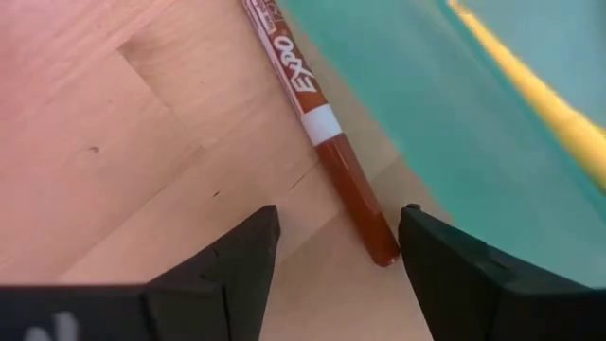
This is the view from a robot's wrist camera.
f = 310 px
Prompt: Give me the in-plane correction for aiming the gripper at the brown-red cap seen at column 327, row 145.
Response: 0.2 cm to the left; 2.7 cm up

Prompt: What move do the gripper fingers need, in their own frame, to reach the red-capped marker?
Response: 0.5 cm to the left; 3.4 cm up; 0.4 cm forward

Prompt: The brown-red cap is how far from the camera?
Response: around 10.1 cm

